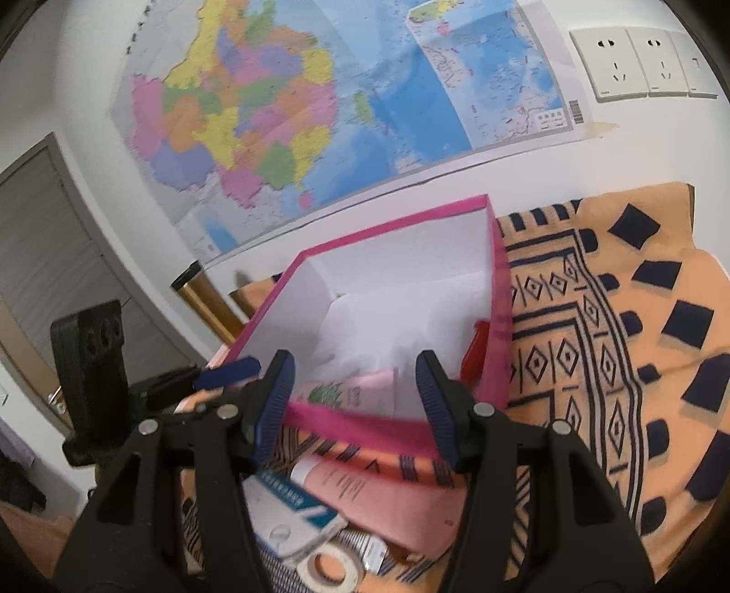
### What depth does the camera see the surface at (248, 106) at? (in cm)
36

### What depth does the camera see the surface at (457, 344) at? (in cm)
28

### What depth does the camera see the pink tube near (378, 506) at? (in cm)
16

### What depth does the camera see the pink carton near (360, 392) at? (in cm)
28

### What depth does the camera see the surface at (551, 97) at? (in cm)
20

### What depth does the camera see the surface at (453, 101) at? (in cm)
26

